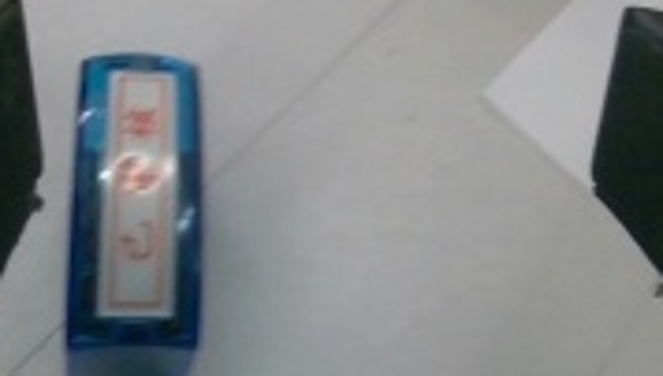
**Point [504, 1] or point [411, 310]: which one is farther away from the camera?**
point [504, 1]

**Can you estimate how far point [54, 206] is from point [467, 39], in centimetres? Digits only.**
11.3

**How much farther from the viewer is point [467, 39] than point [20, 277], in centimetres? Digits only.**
5.3

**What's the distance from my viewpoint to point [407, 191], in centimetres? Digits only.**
19.1

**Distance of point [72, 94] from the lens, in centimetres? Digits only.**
17.8

